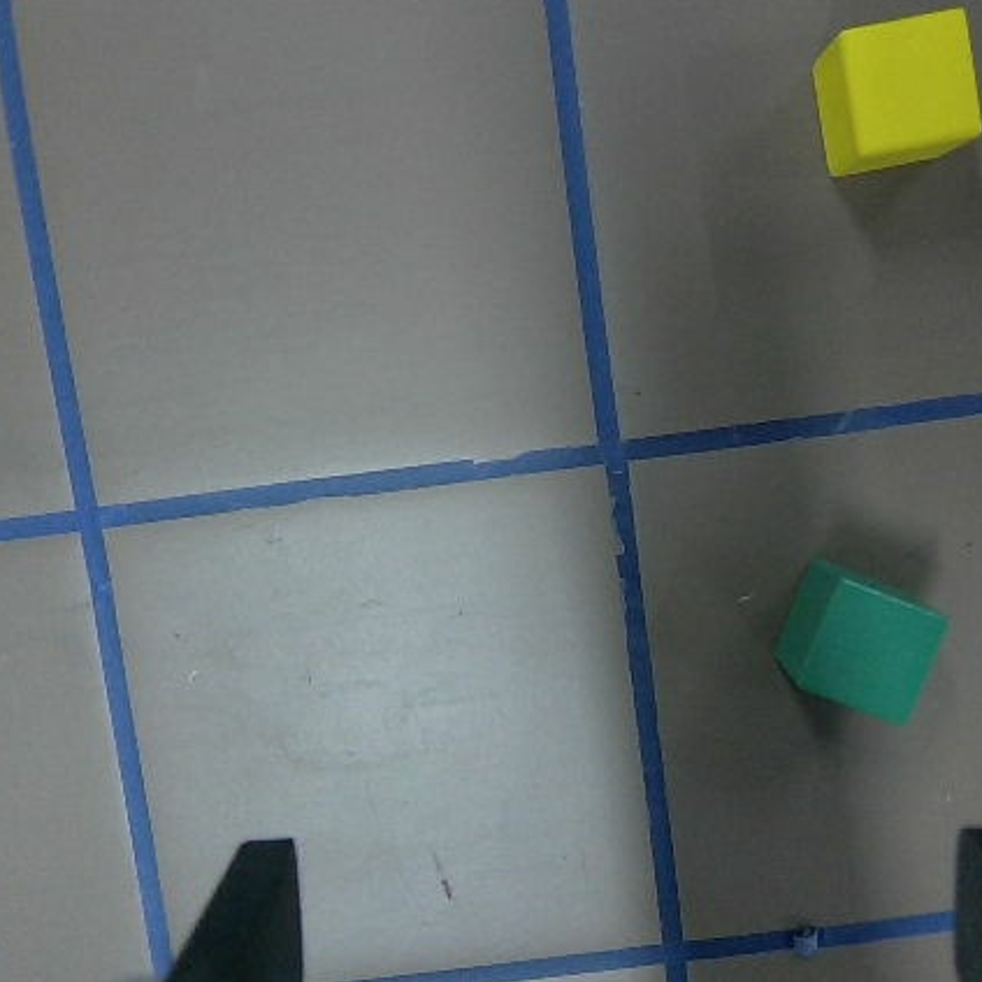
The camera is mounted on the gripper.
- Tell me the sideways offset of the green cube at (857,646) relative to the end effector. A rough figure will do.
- right: 0.12 meters
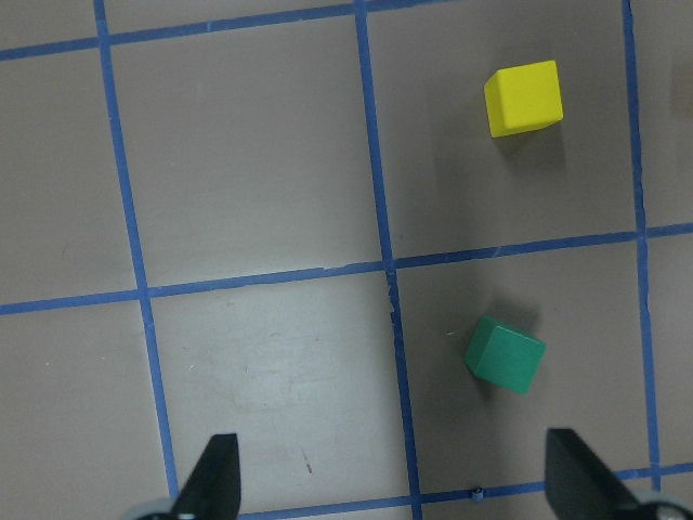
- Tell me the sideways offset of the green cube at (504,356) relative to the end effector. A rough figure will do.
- right: 0.13 meters
